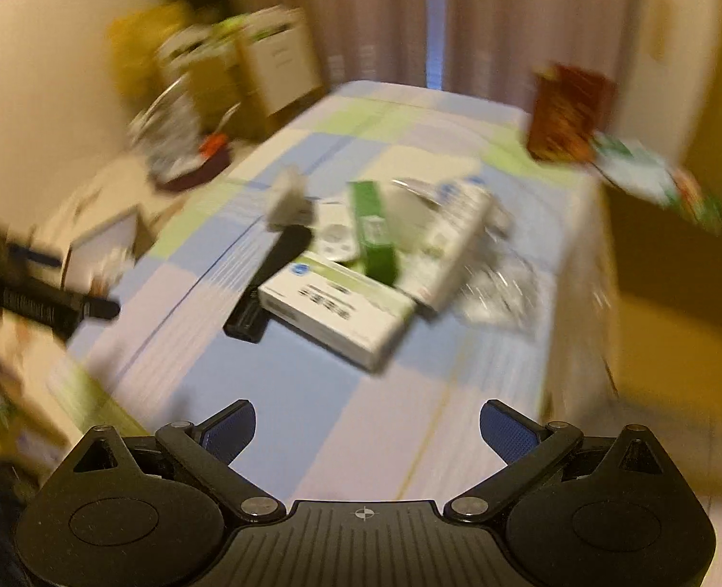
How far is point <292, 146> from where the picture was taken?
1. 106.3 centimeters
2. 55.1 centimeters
2. 55.1 centimeters

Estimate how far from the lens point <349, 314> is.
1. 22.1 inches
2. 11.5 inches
2. 11.5 inches

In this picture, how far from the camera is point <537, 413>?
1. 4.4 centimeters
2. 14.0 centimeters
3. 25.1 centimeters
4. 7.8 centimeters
3. 25.1 centimeters

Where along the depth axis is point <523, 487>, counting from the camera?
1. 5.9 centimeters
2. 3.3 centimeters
1. 5.9 centimeters

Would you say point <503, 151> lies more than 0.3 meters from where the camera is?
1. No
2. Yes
2. Yes

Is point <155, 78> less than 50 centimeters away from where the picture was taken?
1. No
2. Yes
1. No

